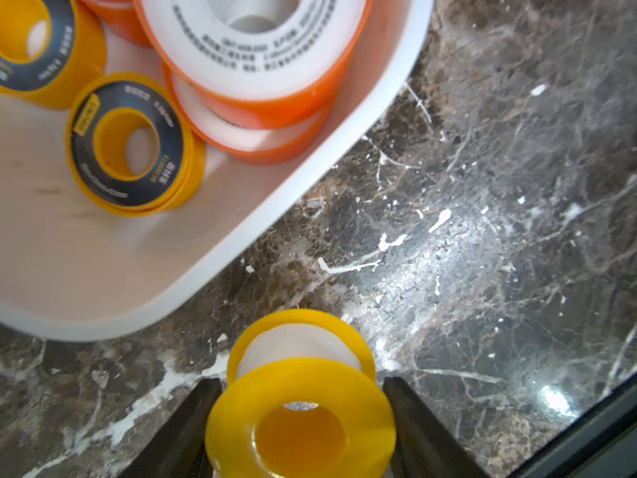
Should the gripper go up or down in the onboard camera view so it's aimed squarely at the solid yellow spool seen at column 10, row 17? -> up
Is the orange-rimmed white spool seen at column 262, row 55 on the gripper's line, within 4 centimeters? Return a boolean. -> false
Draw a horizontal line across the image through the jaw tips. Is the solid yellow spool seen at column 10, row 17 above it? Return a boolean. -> true
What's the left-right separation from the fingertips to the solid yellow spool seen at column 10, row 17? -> left by 12.9 centimeters
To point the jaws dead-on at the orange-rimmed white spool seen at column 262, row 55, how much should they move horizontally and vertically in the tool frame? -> left by 1.2 centimeters, up by 9.8 centimeters
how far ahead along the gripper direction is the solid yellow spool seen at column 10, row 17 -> ~8.6 centimeters
